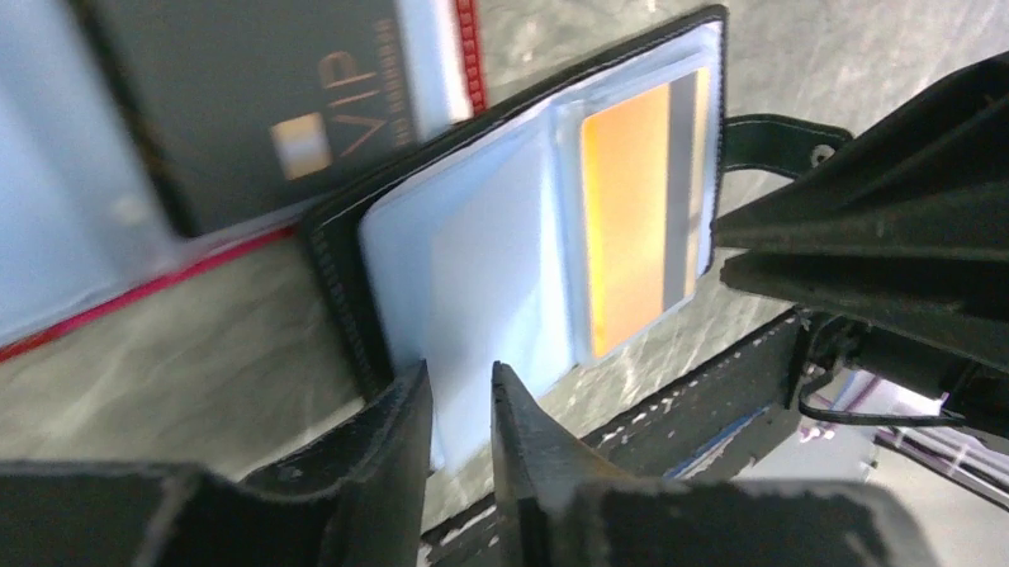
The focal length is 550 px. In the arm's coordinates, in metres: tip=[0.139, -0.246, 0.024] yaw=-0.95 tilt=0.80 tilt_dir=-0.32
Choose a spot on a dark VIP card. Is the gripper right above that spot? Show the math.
Dark VIP card: at (259, 85)
Spot straight below the gripper: (448, 362)
Gap right in the image: about -0.042 m
Gap up in the image: about 0.074 m
Image right, in the arm's axes = (cos(yaw), sin(yaw)) = (cos(-0.95), sin(-0.95)) = (0.582, -0.813)
Image up, in the arm's axes = (-sin(yaw), cos(yaw)) = (0.813, 0.582)
Move = gap right * image right + gap up * image up = -0.042 * (0.582, -0.813) + 0.074 * (0.813, 0.582) = (0.036, 0.077) m
Goal = tip + move = (0.139, -0.246) + (0.036, 0.077) = (0.175, -0.169) m
Length of the move = sqrt(0.036^2 + 0.077^2) = 0.085 m
Lined up (within 0.02 m)? 0.085 >= 0.02, so no
